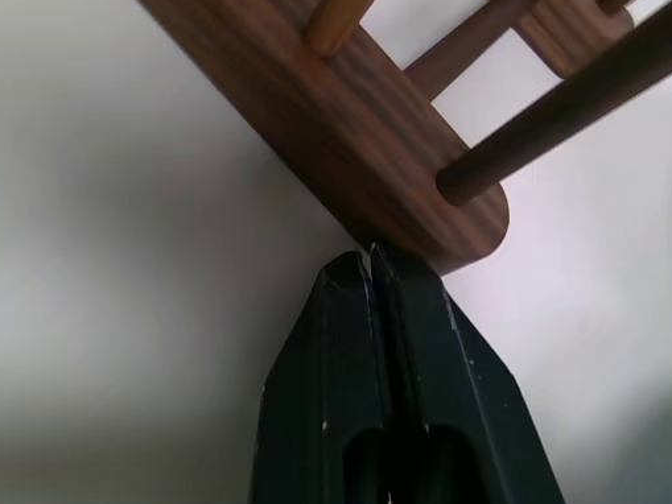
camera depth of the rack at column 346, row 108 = 9 cm.
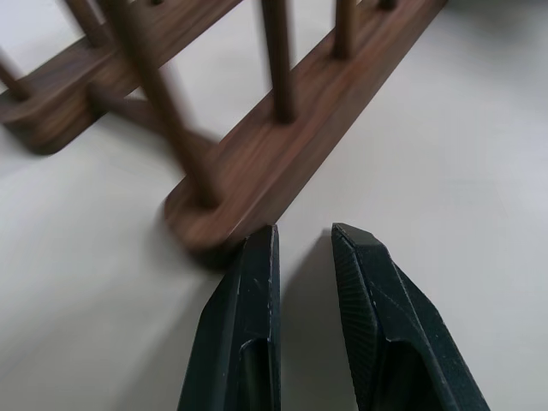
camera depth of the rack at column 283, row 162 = 10 cm.
